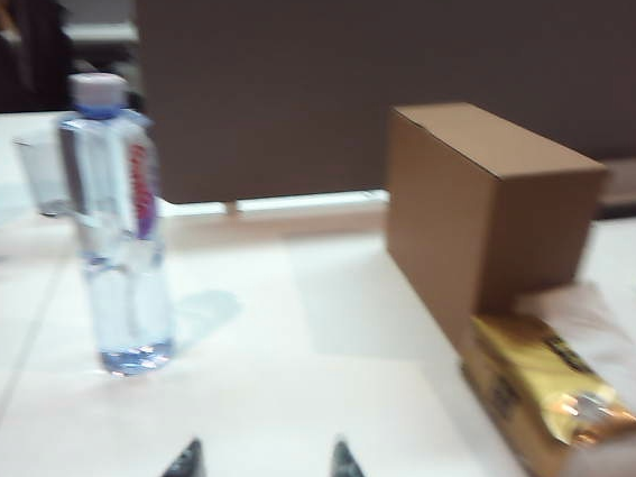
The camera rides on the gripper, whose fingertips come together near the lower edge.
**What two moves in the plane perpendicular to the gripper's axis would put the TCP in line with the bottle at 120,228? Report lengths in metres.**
Left 0.136 m, down 0.081 m

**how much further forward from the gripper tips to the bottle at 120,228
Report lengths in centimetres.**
26.5 cm

